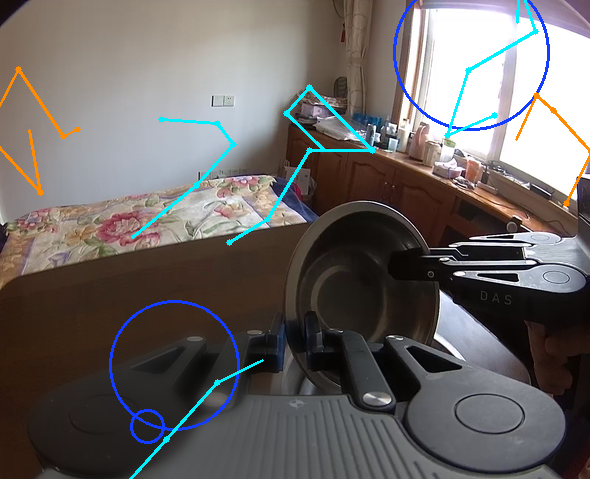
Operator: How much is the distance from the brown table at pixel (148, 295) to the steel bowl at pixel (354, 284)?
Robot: 254 mm
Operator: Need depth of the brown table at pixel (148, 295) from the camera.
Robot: 307 mm
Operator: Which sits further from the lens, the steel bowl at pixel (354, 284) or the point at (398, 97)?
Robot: the point at (398, 97)
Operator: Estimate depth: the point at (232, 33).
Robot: 1456 mm
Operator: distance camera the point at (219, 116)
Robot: 1795 mm
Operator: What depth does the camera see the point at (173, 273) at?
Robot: 349 mm
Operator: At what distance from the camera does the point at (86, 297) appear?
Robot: 278 mm
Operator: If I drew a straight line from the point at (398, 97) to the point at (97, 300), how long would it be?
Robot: 1986 mm
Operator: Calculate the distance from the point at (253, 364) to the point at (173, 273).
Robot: 298 mm
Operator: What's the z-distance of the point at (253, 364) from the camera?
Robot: 95 mm
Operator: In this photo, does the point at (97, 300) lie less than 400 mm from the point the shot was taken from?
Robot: yep
